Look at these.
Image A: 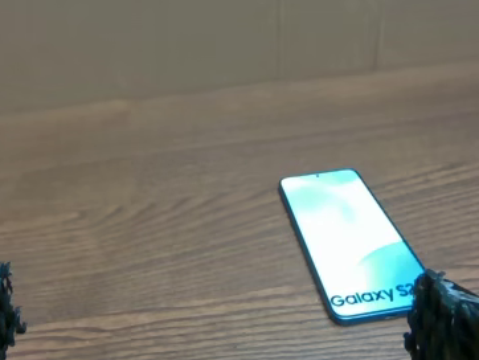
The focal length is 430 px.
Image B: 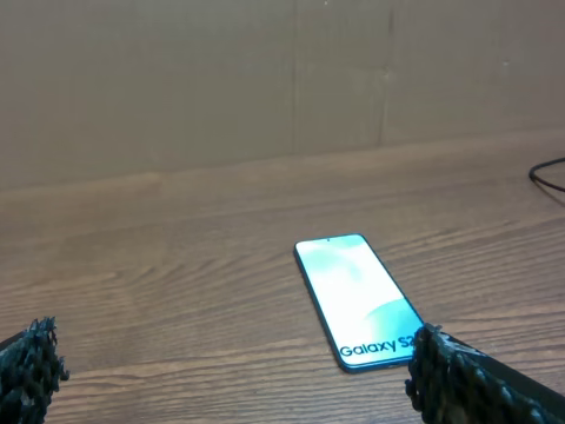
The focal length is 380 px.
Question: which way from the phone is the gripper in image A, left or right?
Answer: left

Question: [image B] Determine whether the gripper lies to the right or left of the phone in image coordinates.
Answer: left

